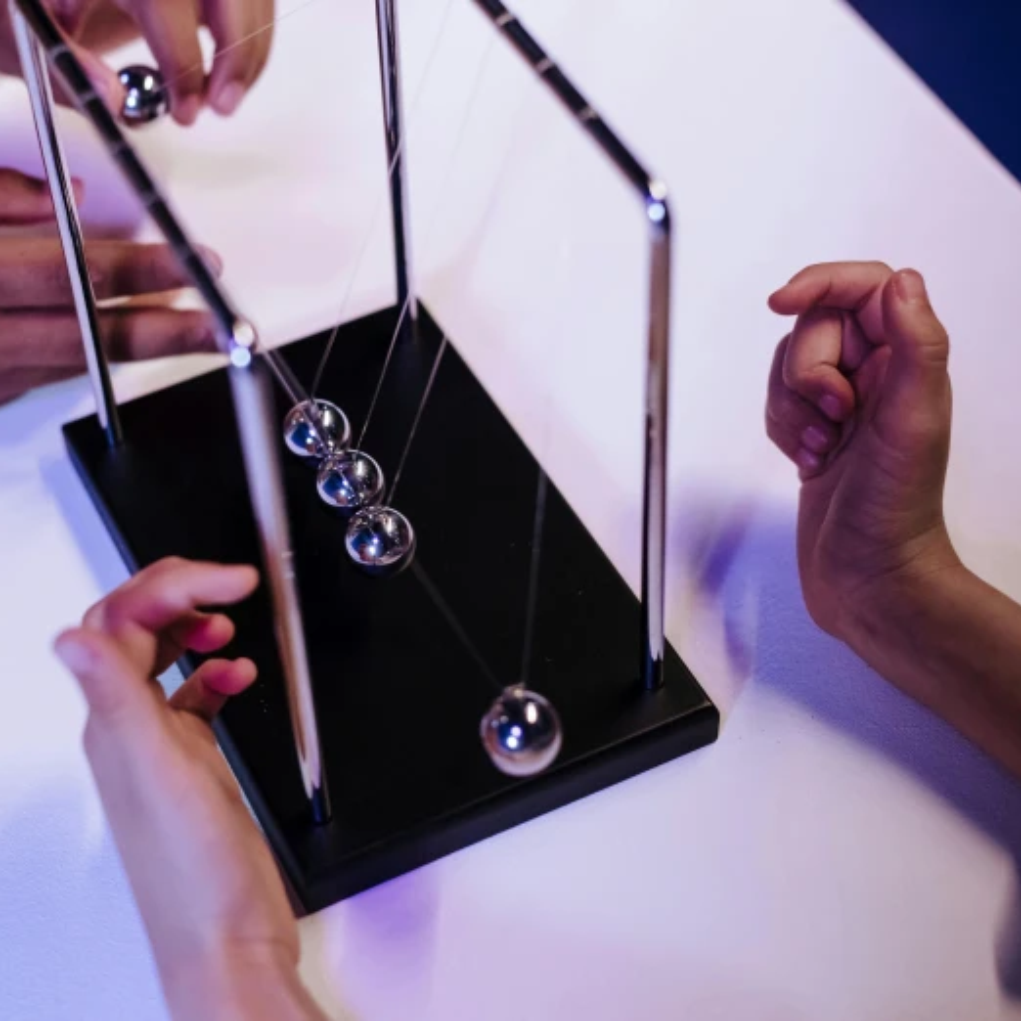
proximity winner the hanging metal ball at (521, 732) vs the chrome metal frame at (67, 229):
the hanging metal ball
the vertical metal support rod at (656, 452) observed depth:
65.1 cm
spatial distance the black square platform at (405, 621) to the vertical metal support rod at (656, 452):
10.5 cm
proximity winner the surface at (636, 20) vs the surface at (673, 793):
the surface at (673, 793)
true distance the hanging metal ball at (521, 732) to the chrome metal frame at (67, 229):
21.6 cm
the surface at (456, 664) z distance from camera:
71.1 cm
